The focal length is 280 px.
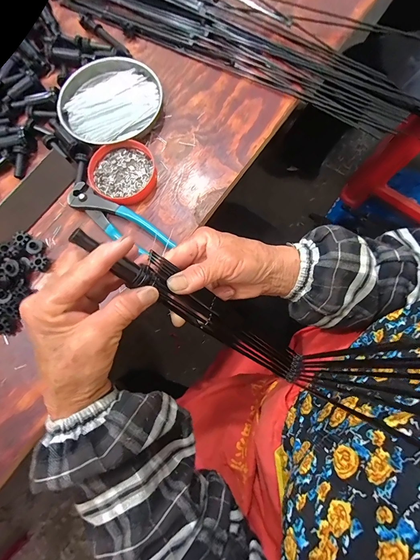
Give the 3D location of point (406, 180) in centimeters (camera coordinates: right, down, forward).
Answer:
(81.7, -41.2, 115.8)

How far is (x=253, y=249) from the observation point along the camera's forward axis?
0.884ft

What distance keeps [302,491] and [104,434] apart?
0.154 m

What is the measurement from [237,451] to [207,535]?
21.1 cm

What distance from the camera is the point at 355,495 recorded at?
17.4cm

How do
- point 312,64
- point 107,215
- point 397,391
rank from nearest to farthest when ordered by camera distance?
point 397,391, point 107,215, point 312,64

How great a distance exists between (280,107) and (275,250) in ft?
0.703

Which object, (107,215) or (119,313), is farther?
(107,215)

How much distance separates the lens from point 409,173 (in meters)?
1.131

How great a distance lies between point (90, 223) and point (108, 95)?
0.186 meters

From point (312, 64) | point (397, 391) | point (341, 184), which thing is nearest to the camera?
point (397, 391)

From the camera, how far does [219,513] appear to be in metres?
0.233

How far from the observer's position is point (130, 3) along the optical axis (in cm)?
40.6

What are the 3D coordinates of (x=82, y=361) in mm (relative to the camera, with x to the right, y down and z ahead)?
(-93, 59, 202)

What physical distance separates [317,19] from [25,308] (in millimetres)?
504

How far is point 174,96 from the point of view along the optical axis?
380 millimetres

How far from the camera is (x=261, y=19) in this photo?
388 millimetres

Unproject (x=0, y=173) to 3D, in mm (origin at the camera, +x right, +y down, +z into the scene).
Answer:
(-271, -138, 361)

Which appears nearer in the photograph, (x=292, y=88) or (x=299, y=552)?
(x=299, y=552)

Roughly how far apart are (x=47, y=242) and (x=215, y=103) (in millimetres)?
283

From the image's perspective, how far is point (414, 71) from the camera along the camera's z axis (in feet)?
2.054

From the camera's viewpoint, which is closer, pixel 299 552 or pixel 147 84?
pixel 299 552

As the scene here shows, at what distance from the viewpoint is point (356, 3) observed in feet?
1.323
